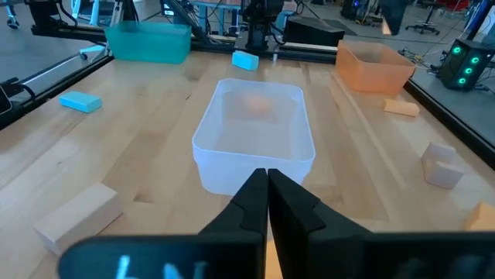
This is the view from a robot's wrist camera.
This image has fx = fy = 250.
> If every pixel's y were replaced by height minus y, which side would the orange block seen at (480, 222) land on, left or right? Return JSON.
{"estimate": "right"}
> If a robot asked for the item further right, in the camera's view, chose wrongly, which did it take, the orange block seen at (480, 222) or the tan block seen at (80, 219)? Return JSON.
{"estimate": "the tan block"}
